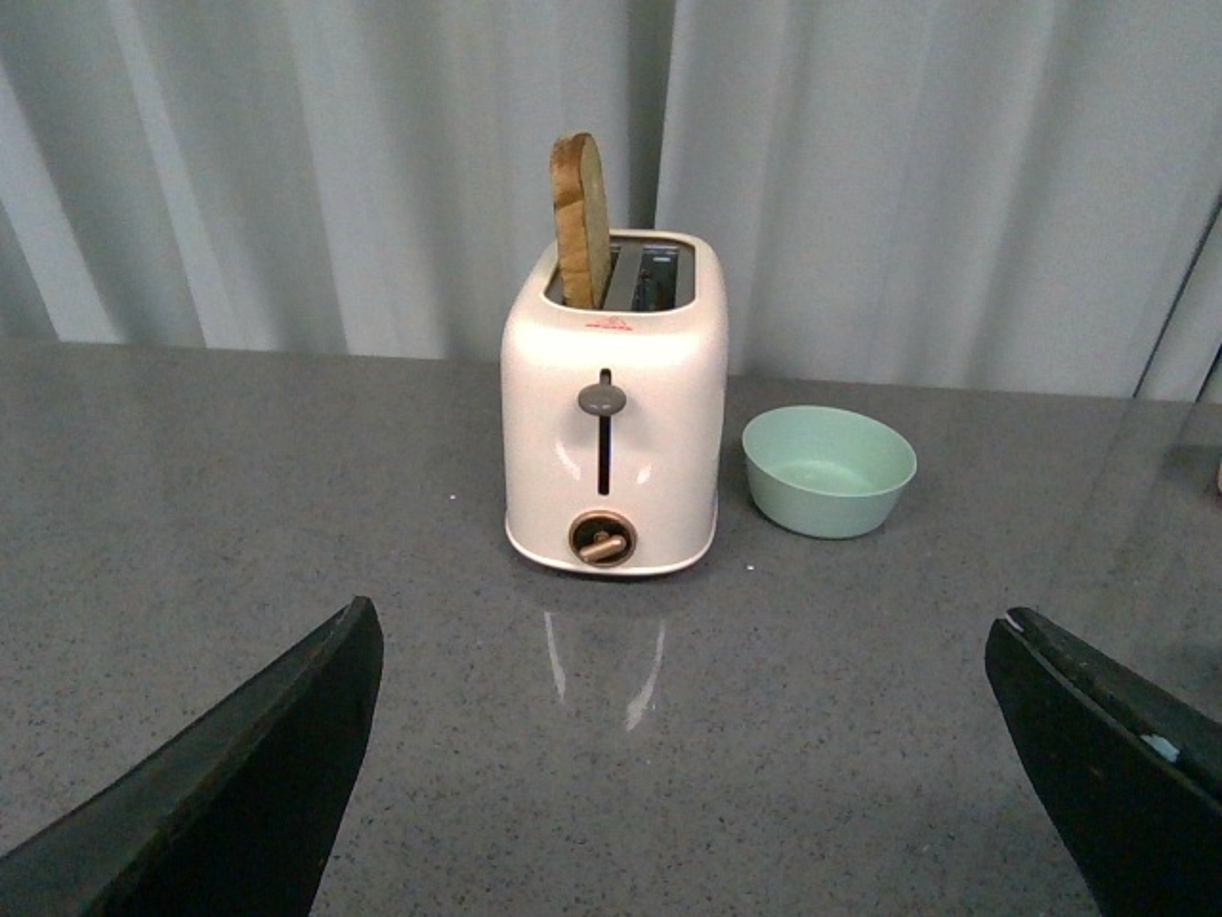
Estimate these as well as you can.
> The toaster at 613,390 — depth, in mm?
375 mm.
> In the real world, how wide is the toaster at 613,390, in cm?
12 cm.
